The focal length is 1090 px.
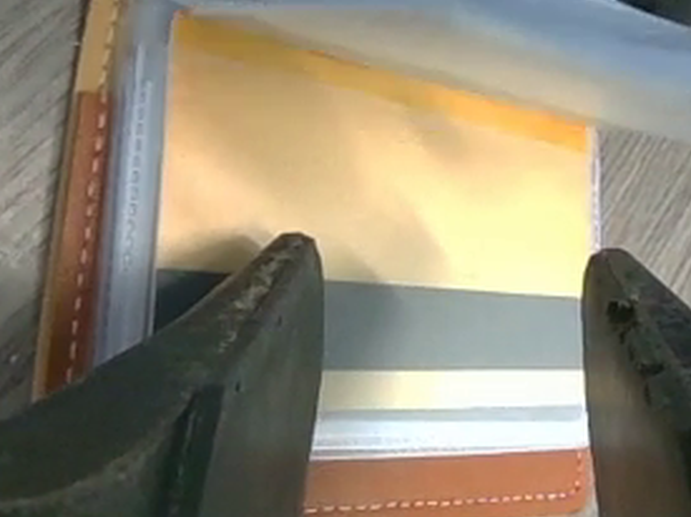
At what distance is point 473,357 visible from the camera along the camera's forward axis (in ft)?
0.627

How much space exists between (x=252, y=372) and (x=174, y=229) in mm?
55

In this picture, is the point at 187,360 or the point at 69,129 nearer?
the point at 187,360

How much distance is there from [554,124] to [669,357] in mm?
112

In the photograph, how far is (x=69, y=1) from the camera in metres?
0.146

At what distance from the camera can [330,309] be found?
172mm

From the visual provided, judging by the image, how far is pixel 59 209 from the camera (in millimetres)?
145

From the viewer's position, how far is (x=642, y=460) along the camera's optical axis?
0.095 meters

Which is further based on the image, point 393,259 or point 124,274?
point 393,259

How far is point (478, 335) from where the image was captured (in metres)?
0.191

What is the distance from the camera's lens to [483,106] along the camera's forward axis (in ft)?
0.628

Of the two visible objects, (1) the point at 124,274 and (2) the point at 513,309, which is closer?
(1) the point at 124,274

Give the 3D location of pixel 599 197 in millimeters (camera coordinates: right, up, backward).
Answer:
(52, 12, -216)

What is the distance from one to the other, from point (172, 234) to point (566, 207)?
0.084 metres

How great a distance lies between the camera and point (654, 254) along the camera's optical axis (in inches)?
8.99

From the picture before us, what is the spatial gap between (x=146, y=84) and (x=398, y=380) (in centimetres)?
6.4

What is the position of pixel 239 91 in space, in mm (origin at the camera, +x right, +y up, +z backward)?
(-15, 25, -159)
